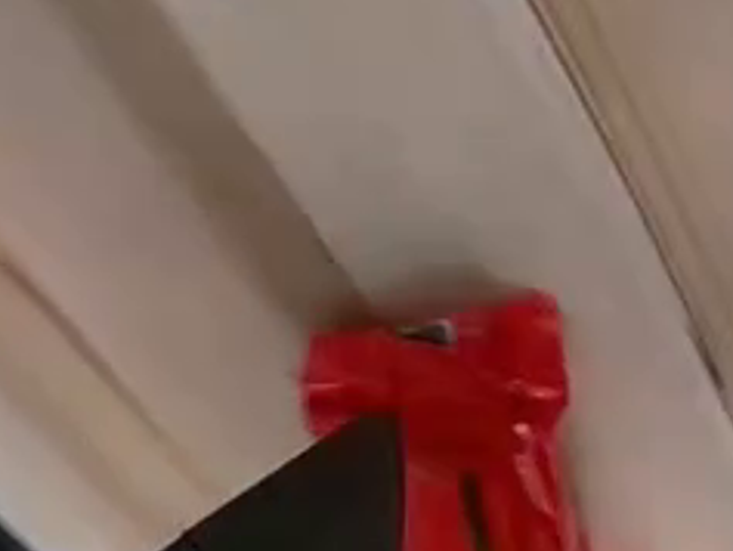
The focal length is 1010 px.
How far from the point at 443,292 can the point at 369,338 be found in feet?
0.04

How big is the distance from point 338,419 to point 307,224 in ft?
0.08

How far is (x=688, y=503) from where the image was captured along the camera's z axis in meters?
0.12

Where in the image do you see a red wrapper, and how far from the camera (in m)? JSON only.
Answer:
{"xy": [493, 490], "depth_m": 0.117}

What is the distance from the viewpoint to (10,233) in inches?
5.34

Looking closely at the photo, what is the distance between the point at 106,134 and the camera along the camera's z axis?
0.12 meters

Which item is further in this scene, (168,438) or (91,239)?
(168,438)

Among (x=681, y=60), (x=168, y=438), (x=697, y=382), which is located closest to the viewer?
(x=681, y=60)

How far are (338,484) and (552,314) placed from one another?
0.04 m

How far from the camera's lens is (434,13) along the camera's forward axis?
94 millimetres

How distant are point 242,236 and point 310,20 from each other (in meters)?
0.03

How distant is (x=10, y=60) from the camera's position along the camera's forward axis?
117mm

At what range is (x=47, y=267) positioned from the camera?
0.14 m

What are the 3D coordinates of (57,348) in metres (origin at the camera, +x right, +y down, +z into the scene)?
(-0.042, 0.010, 0.148)

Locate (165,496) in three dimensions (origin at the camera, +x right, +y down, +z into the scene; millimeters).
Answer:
(-31, 35, 163)

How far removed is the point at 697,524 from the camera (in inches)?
4.94

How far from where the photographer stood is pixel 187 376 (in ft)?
0.47

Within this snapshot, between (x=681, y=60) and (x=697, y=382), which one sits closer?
(x=681, y=60)
